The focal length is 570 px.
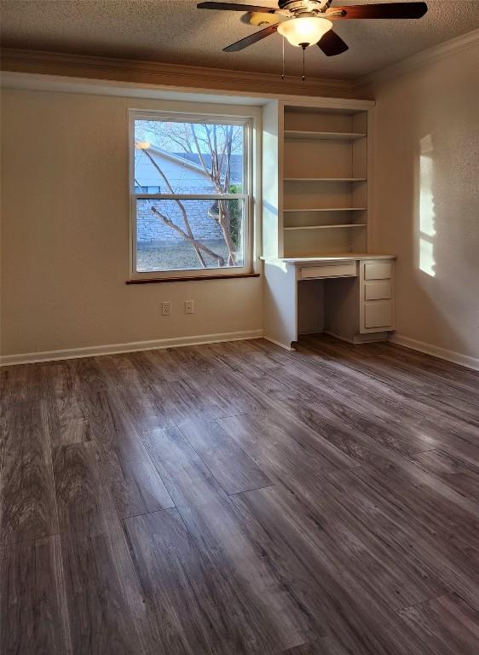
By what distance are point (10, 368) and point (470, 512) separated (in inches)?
144

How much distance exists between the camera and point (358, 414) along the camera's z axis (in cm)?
341

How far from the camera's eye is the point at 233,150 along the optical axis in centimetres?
538

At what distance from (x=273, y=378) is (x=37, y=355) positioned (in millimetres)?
2053

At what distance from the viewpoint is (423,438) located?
9.96 feet

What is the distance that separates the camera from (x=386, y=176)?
17.4ft

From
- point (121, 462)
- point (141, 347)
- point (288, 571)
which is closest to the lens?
point (288, 571)

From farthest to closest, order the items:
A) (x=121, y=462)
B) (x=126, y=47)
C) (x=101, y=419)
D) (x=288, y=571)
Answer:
(x=126, y=47)
(x=101, y=419)
(x=121, y=462)
(x=288, y=571)

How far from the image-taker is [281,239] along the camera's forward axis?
17.1ft

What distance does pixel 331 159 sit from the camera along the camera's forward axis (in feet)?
18.5

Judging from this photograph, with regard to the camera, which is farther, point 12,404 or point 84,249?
point 84,249

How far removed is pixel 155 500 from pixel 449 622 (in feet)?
4.04

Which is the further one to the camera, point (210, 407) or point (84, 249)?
point (84, 249)

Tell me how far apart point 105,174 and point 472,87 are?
300cm

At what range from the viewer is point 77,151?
4754mm

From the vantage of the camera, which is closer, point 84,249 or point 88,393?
point 88,393

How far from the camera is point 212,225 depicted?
17.6ft

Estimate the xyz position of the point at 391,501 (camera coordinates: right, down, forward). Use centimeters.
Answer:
(63, 72, 236)

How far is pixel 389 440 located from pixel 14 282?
3271 mm

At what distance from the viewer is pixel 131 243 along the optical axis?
16.6 feet

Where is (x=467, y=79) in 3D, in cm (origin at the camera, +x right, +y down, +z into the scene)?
(172, -187, 431)

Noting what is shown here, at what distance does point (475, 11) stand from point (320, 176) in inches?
82.4

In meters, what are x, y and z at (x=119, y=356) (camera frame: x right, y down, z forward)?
(-1.04, 0.25, 4.96)
